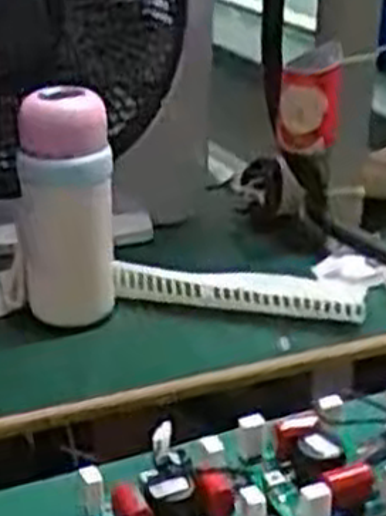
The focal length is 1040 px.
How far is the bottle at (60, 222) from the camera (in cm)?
78.9
